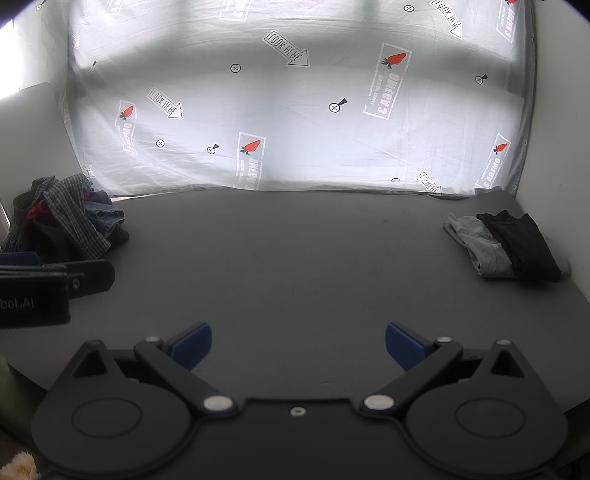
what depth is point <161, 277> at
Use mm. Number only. 529
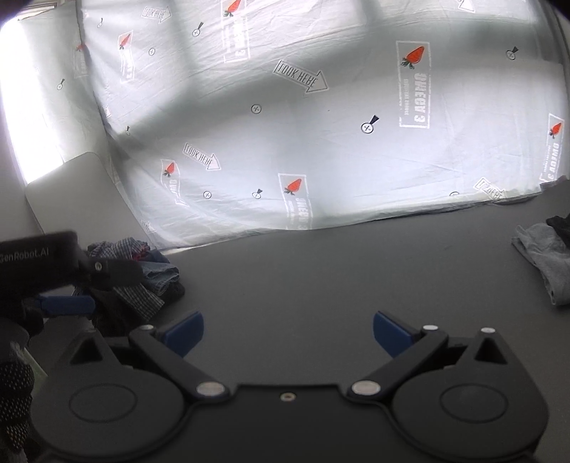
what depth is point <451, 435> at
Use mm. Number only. 36
